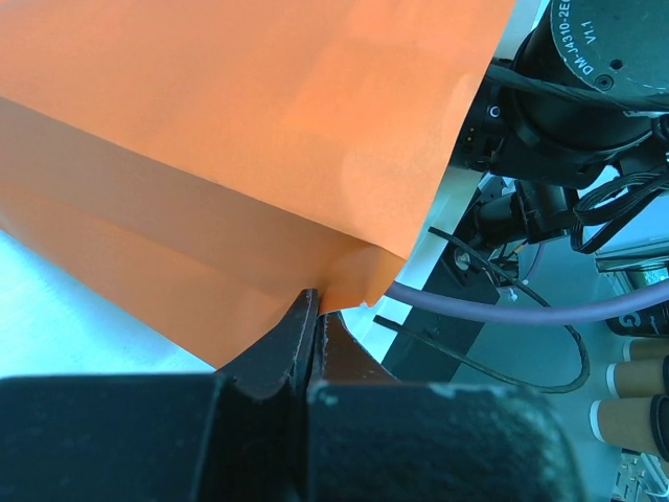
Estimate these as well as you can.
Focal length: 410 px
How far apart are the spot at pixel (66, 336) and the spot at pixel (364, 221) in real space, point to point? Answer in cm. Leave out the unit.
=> 24.6
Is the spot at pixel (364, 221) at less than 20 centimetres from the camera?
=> yes
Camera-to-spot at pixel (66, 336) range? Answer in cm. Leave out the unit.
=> 27.3
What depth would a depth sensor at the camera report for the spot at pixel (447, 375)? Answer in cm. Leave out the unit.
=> 47.1
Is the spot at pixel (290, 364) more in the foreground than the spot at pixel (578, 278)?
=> yes
